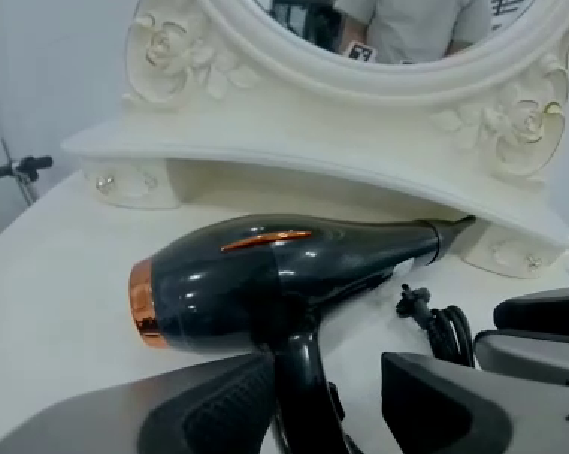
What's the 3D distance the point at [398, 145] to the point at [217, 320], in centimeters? 28.8 cm.
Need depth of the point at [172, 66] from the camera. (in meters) 0.259 m.
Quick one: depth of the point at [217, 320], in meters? 0.108 m.
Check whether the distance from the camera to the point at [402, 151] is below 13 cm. No.
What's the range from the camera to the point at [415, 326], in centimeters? 16.6 cm.
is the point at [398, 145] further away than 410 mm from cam No.
